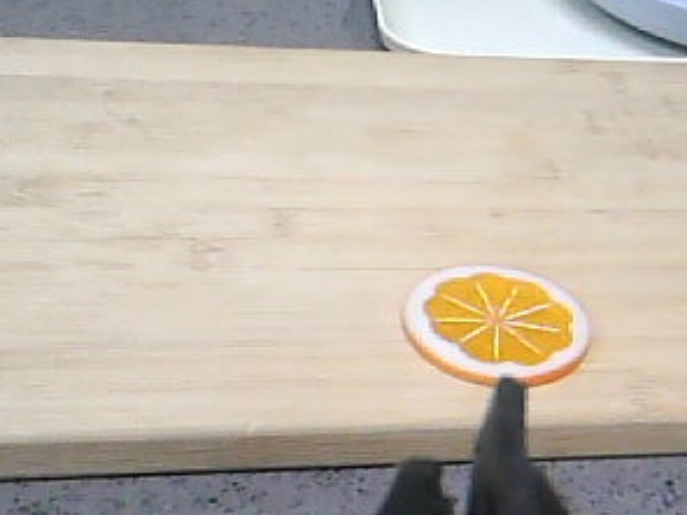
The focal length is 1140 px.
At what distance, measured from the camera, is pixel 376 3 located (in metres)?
0.564

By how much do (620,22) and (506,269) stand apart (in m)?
0.269

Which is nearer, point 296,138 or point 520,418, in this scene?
point 520,418

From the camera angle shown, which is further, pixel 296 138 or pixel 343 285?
pixel 296 138

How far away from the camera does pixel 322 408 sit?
1.049ft

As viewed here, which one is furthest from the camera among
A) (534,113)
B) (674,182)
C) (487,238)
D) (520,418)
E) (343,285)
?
(534,113)

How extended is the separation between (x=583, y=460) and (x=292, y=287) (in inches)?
4.17

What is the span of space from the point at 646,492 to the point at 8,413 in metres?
0.176

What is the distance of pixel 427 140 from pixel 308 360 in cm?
13.9

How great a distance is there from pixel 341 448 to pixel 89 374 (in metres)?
0.073

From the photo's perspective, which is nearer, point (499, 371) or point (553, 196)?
point (499, 371)

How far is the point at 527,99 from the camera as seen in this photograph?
0.481 meters

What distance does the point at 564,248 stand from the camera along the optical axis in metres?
0.390

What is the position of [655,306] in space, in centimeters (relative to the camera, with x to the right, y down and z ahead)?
(10.2, 1.6, 36.4)

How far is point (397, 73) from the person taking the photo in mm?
494

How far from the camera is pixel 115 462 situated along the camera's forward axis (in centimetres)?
31.5

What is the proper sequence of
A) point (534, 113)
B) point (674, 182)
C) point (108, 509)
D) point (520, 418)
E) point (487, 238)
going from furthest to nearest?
point (534, 113) > point (674, 182) > point (487, 238) > point (108, 509) > point (520, 418)

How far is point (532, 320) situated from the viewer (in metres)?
0.349

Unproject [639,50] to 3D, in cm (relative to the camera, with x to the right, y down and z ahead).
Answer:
(14.9, -10.5, 56.8)

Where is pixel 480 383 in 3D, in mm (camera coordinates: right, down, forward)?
(40, 37, 328)

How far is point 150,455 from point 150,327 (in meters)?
0.046

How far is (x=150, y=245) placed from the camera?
38.1 centimetres

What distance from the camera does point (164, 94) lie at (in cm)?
46.7
